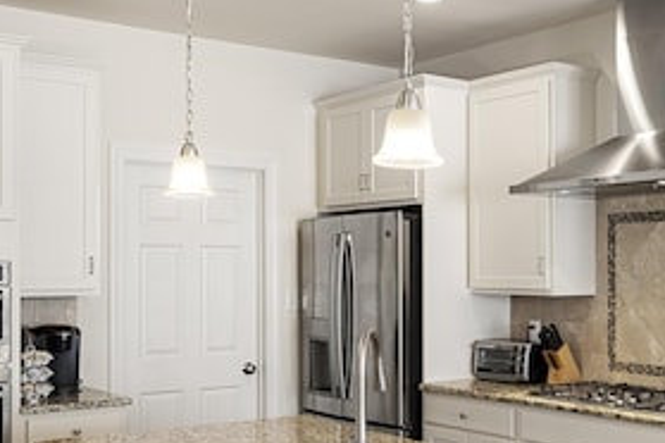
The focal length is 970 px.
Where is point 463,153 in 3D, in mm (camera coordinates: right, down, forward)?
(672, -343, 4924)

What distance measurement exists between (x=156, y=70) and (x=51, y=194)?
0.97 m

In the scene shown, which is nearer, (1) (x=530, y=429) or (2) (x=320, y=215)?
(1) (x=530, y=429)

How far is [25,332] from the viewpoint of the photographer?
4.52 meters

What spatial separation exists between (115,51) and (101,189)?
2.33 ft

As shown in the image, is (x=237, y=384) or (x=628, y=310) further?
(x=237, y=384)

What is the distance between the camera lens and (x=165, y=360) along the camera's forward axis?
503 cm

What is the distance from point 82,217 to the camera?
4.51 metres

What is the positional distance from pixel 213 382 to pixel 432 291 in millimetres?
1289

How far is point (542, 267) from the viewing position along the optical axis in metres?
4.50

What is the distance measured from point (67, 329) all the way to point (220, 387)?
941 millimetres

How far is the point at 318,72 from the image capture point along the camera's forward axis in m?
5.62

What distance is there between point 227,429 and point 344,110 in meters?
2.46

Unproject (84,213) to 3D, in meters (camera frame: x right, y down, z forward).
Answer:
(-1.11, -0.03, 4.52)

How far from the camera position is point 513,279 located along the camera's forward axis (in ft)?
15.2

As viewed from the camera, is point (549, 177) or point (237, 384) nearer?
point (549, 177)

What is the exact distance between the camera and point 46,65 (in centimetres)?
445

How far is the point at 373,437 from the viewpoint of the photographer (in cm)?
309

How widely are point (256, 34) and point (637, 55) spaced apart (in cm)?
199

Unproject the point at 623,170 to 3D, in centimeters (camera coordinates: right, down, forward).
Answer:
(117, -20, 382)

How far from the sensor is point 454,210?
16.1 ft
